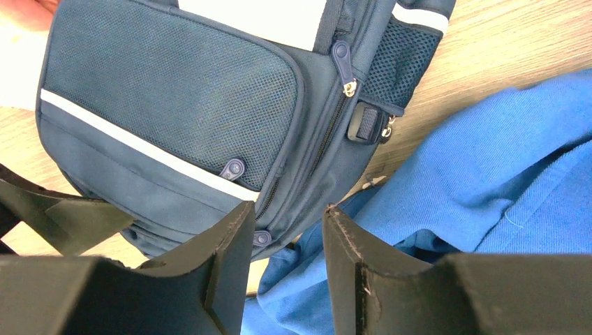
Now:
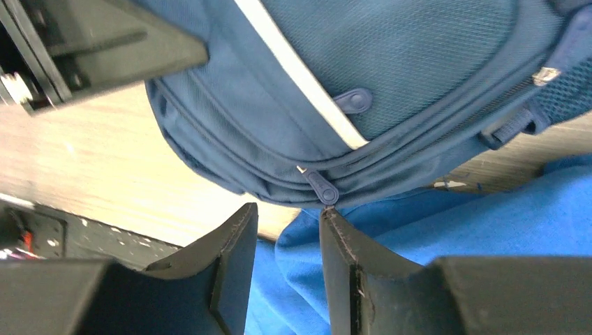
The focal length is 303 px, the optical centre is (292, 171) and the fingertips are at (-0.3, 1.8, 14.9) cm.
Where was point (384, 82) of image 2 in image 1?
[243, 148]
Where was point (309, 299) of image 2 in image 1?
[304, 332]
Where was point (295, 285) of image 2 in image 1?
[286, 324]
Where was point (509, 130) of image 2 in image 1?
[365, 128]
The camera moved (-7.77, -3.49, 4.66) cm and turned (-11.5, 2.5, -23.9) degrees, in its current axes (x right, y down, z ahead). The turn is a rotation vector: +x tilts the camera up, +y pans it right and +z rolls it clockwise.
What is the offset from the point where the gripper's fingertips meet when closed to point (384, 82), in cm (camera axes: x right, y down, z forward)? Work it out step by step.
Same point in image 1: (243, 148)
Lens distortion: small
With the camera's turn undone = (243, 148) rotated by (11.5, -2.5, 23.9) degrees = (254, 64)
Parallax in x = 254 - 384 = -130 px
Pixels from centre = 254 - 292 = -38 px
Depth = (focal length * move right - pixels from centre * move ahead) / parallax = (303 * (-7.77) - (-38) * 4.66) / (-130) = (-2354.31 - (-177.08)) / (-130) = -2177.23 / (-130) = 16.7 cm
Right of the camera = (x - centre x) * depth / focal length = (384 - 292) * 16.7 / 303 = 5.1 cm
Down from the camera = (y - centre y) * depth / focal length = (82 - 171) * 16.7 / 303 = -4.9 cm
Offset = (right, down, depth) - fingertips = (5.1, -4.9, 16.7) - (-0.3, 1.8, 14.9) = (5.4, -6.7, 1.8) cm
Would the fingertips close on that exact spot? no
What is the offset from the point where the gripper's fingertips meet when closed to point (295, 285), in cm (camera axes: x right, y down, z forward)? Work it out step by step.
Same point in image 1: (286, 324)
Lens distortion: small
With the camera's turn undone = (286, 324) rotated by (11.5, -2.5, 23.9) degrees = (229, 239)
Parallax in x = 229 - 295 = -66 px
Pixels from centre = 229 - 292 = -63 px
Depth = (focal length * move right - pixels from centre * move ahead) / parallax = (303 * (-7.77) - (-63) * 4.66) / (-66) = (-2354.31 - (-293.58)) / (-66) = -2060.73 / (-66) = 31.2 cm
Right of the camera = (x - centre x) * depth / focal length = (295 - 292) * 31.2 / 303 = 0.3 cm
Down from the camera = (y - centre y) * depth / focal length = (285 - 171) * 31.2 / 303 = 11.7 cm
Offset = (right, down, depth) - fingertips = (0.3, 11.7, 31.2) - (-0.3, 1.8, 14.9) = (0.6, 9.9, 16.3) cm
Would the fingertips close on that exact spot? no
